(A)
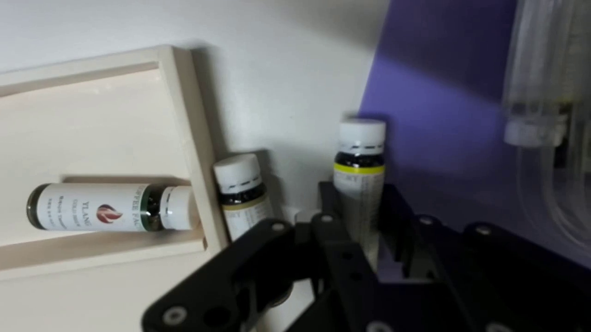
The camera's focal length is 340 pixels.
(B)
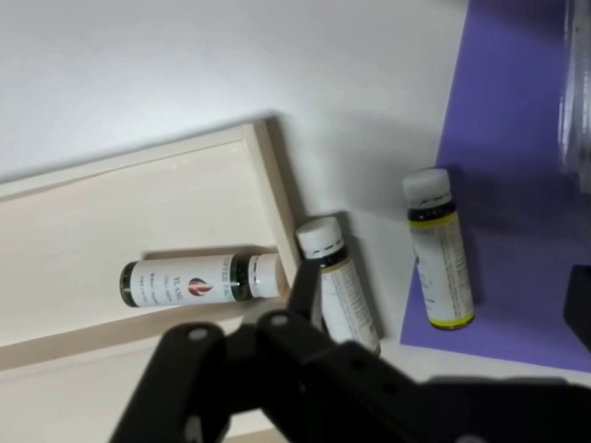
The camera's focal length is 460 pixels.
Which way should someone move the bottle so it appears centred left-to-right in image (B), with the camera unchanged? left
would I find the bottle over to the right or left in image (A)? left
